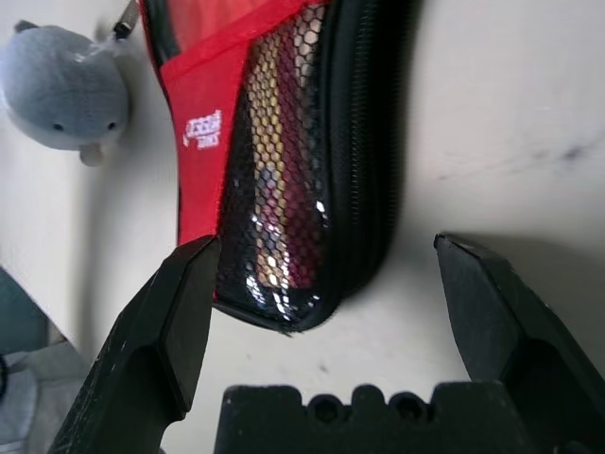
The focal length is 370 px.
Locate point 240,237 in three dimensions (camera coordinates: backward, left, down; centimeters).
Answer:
(-15.6, 2.4, 0.5)

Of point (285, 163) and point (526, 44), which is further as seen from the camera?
point (285, 163)

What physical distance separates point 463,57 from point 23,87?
24.1 cm

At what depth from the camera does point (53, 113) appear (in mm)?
227

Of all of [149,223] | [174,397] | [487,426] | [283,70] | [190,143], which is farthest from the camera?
[149,223]

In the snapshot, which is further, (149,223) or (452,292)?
(149,223)

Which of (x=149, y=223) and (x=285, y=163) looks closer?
(x=285, y=163)

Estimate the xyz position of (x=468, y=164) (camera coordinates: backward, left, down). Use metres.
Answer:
(-0.108, -0.050, -0.018)

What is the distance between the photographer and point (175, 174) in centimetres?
22.6

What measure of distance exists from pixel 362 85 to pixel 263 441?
10.1 cm

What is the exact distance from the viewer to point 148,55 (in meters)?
0.235

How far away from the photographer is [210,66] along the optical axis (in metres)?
0.165

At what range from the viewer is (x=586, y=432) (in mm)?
64

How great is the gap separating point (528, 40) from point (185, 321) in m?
0.115

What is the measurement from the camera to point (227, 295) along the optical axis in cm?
16.7

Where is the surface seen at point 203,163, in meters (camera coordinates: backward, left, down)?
(-0.173, 0.044, -0.030)

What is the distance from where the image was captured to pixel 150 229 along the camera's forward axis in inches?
9.96

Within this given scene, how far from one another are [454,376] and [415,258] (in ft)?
0.130

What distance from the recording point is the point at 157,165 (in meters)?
0.241

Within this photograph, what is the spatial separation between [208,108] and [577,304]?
0.499 feet

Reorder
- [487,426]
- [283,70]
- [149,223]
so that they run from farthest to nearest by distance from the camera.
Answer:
[149,223] → [283,70] → [487,426]

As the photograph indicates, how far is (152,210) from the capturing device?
0.249 metres
